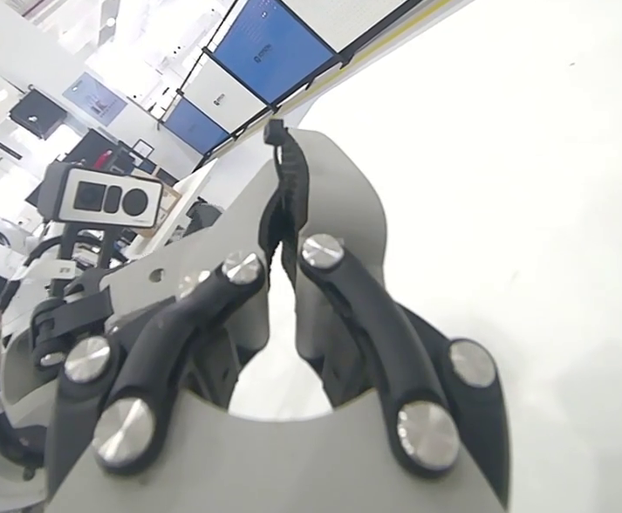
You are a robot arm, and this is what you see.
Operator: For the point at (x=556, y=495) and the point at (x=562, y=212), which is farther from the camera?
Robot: the point at (x=562, y=212)
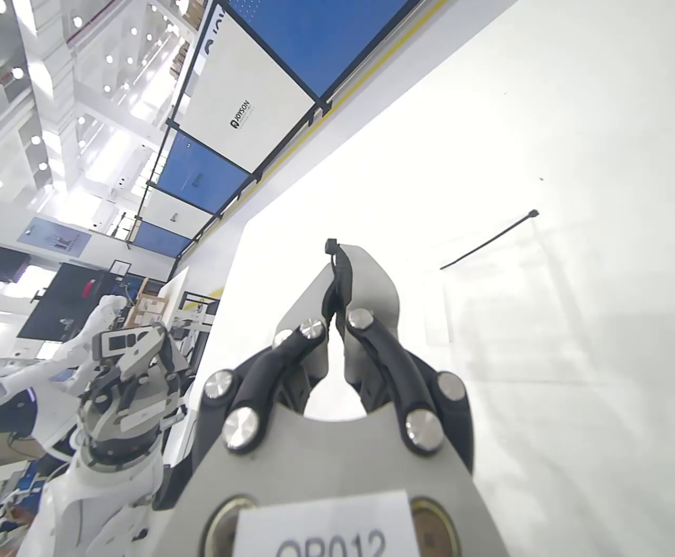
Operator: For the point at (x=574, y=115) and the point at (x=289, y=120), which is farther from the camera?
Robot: the point at (x=289, y=120)
